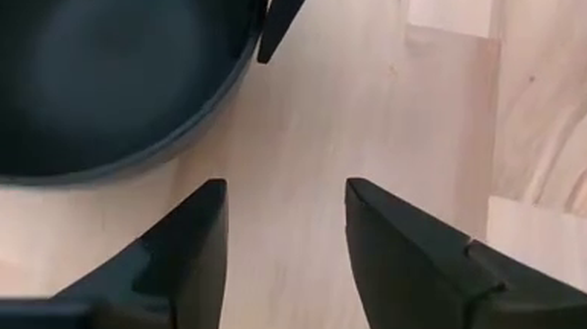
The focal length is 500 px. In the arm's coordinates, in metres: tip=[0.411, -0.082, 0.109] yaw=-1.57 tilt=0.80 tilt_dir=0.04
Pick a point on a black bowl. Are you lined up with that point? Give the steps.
Black bowl: at (58, 8)
Spot straight below the gripper: (279, 276)
Offset right in the picture ~ -0.099 m
Offset up in the picture ~ 0.112 m
Picture right, in the arm's axes = (cos(yaw), sin(yaw)) = (cos(-1.57), sin(-1.57)) = (0.001, -1.000)
Picture up, in the arm's axes = (-sin(yaw), cos(yaw)) = (1.000, 0.001)
Move = offset right * picture right + offset up * picture up = -0.099 * (0.001, -1.000) + 0.112 * (1.000, 0.001) = (0.112, 0.099) m
New position = tip + move = (0.411, -0.082) + (0.112, 0.099) = (0.523, 0.017) m
Length of the move = sqrt(0.112**2 + 0.099**2) = 0.149 m
Lined up (within 0.02 m)? 0.149 >= 0.02, so no
